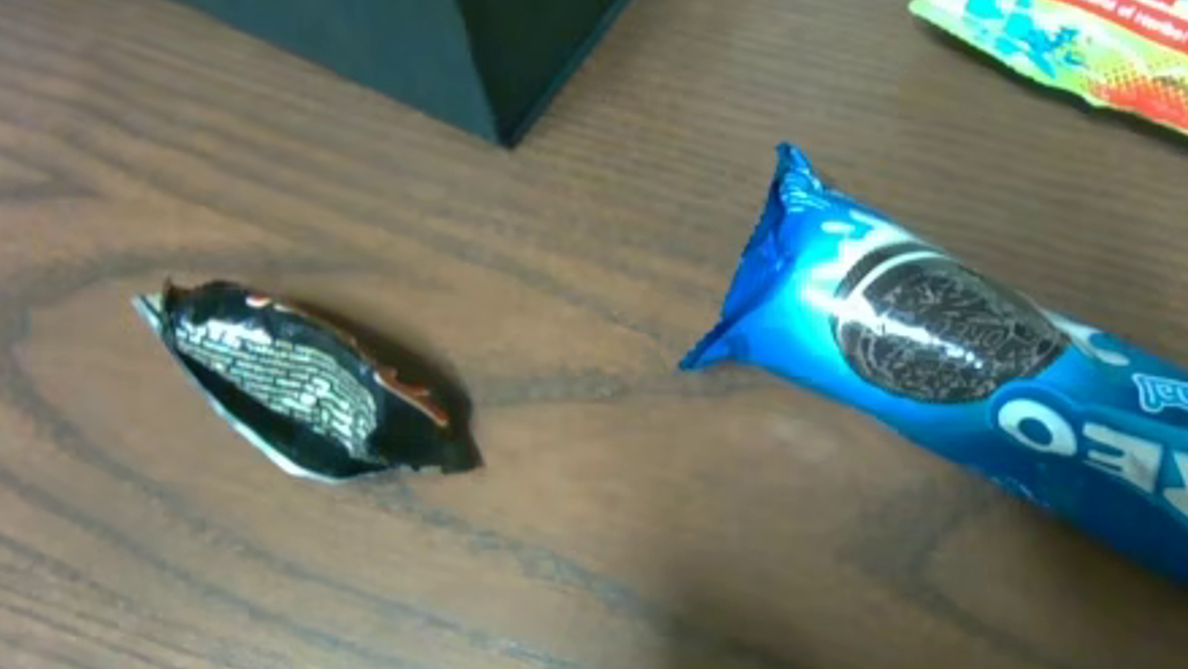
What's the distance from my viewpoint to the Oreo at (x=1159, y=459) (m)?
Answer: Roughly 0.168 meters.
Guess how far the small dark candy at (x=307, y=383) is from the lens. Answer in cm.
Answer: Roughly 19.1 centimeters.
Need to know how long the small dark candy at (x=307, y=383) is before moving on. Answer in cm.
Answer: Roughly 8.5 centimeters.
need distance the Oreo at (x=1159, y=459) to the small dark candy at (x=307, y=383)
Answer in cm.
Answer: Roughly 17.7 centimeters.
